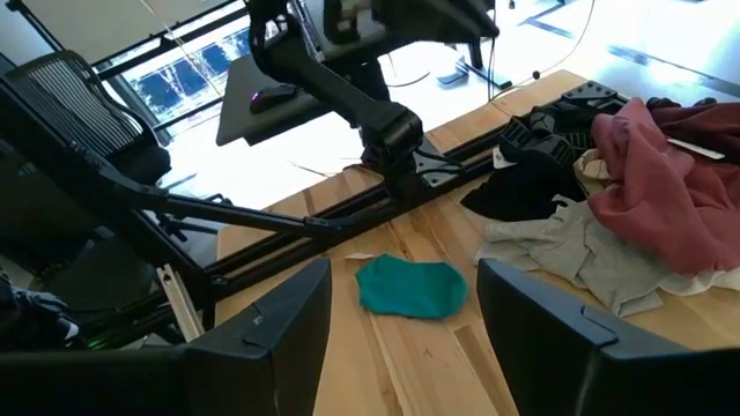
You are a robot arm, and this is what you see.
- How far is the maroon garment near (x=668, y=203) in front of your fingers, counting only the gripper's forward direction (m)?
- Approximately 0.24 m.
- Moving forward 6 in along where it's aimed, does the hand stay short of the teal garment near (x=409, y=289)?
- yes
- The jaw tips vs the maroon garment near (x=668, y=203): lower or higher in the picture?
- In the picture, the jaw tips appear lower than the maroon garment near (x=668, y=203).
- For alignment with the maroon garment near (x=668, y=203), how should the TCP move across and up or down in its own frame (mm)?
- You'd move 270 mm to the right and 66 mm down.
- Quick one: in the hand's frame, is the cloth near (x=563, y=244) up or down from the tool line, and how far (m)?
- The gripper's vertical error to the cloth near (x=563, y=244), expressed in its own frame, is 0.14 m down.
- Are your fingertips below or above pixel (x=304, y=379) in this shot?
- In the shot, the fingertips are above pixel (x=304, y=379).
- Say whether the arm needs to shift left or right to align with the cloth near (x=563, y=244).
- Hmm, right.
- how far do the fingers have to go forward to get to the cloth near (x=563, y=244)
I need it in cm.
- 31 cm ahead.
